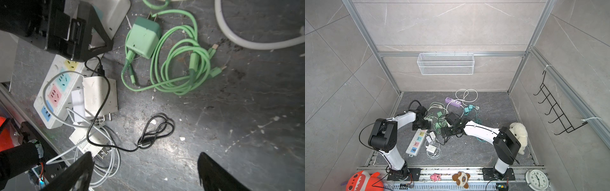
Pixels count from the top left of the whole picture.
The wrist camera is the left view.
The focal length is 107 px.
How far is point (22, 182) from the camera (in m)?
0.342
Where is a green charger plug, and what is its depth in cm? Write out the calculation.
Position in the image: (143, 37)
Opposite edges: (130, 30), (157, 43)
Apparent size = √((157 - 130)² + (43 - 30)²) = 30 px
Physical size ≈ 4.4 cm
Depth = focal length × physical size / apparent size = 107 × 4.4 / 30 = 15.7 cm
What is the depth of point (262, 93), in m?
0.131
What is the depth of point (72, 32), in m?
0.131
